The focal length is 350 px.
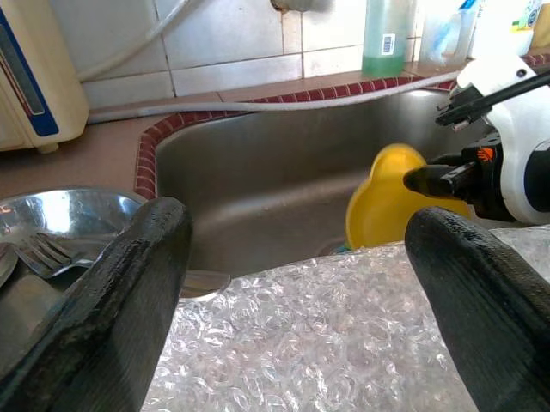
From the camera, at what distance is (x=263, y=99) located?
45.5 centimetres

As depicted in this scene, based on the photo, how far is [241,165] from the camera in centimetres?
46.0

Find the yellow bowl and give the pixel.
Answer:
(387,202)

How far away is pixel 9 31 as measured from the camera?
263 mm

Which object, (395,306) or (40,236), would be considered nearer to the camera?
(395,306)

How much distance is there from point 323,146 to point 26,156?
0.35m

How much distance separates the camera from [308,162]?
49.3cm

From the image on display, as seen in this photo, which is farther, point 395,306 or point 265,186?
point 265,186

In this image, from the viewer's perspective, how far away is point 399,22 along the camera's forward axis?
1.537 feet

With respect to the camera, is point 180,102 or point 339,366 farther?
point 180,102

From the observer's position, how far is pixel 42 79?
28.8cm

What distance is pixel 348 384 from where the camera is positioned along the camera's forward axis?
0.10 m

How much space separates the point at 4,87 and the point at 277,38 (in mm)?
339

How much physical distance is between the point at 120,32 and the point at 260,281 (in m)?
0.43

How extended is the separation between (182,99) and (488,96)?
14.97 inches

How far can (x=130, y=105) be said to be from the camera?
462 millimetres

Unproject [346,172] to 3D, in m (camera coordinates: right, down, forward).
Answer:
(0.106, -0.051, 0.521)

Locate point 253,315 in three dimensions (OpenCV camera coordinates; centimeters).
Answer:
(-0.8, 3.8, 11.9)
